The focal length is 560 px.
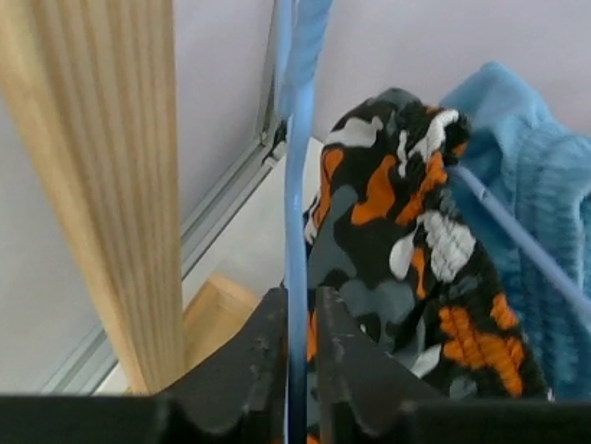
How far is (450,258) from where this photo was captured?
0.205 m

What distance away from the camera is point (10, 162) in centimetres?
32.5

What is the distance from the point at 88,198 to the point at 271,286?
467 mm

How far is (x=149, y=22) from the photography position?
0.137 meters

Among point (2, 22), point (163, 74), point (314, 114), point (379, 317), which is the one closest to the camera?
point (2, 22)

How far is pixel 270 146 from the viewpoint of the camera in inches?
28.42

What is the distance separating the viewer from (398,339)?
0.217m

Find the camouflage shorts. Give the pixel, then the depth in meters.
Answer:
(418,231), 0.222 meters

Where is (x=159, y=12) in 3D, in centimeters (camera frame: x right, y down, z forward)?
(-3.3, -5.2, 13.9)

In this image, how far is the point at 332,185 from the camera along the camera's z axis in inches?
10.53

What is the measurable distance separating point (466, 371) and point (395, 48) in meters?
0.423

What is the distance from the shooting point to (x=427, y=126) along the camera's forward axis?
8.91 inches

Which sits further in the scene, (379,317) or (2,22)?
(379,317)

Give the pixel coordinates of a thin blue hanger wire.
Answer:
[294,173]

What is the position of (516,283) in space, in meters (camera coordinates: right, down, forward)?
(0.081, 0.022, 0.201)

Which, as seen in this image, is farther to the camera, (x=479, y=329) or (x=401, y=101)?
(x=401, y=101)

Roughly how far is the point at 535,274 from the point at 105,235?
0.484 ft

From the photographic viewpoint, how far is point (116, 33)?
128mm

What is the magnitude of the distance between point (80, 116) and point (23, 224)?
27.4cm
